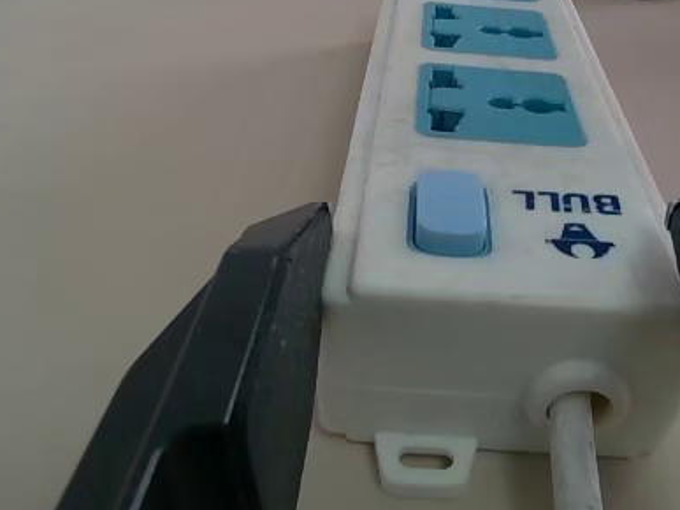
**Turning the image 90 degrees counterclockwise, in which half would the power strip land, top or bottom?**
top

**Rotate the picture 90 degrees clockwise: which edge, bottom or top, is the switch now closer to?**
bottom

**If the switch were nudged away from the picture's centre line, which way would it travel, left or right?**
right

